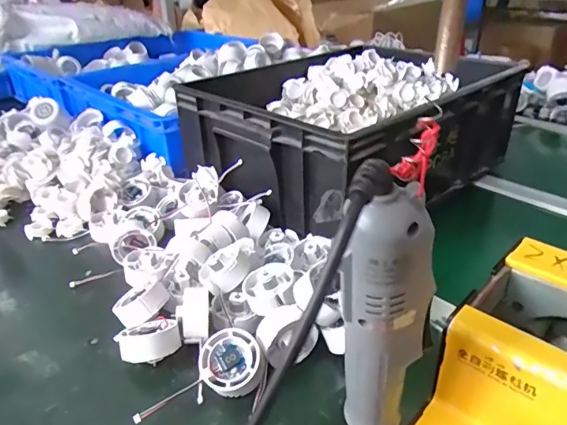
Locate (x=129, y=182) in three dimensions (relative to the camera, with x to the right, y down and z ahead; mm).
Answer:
(-238, -47, 709)

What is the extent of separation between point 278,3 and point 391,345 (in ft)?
4.959

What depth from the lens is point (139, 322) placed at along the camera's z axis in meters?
0.464

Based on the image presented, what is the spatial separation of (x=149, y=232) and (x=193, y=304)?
0.561 feet

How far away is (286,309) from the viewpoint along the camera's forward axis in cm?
43.3

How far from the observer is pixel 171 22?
1876 millimetres

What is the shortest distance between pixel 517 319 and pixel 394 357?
15.4cm

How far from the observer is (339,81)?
0.809 meters

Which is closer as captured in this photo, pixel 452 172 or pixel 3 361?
pixel 3 361

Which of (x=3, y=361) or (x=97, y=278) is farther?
(x=97, y=278)

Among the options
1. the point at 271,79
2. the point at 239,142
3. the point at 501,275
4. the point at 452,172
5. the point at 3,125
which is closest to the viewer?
the point at 501,275

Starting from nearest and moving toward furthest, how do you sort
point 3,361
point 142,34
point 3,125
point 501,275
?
point 501,275 → point 3,361 → point 3,125 → point 142,34

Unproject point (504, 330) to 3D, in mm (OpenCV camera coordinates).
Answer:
(126, 67, 263)

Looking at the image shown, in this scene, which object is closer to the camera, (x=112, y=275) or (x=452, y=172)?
(x=112, y=275)

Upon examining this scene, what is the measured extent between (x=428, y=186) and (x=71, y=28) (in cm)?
113.8

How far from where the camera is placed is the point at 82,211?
669 mm

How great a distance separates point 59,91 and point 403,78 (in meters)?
0.734

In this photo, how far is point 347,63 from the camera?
809 millimetres

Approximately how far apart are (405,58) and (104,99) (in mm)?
593

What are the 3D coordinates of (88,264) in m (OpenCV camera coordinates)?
(-0.247, 0.066, 0.581)

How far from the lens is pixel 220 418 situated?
390 millimetres

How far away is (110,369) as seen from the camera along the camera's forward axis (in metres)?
0.436

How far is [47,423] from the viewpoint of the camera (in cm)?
38.8
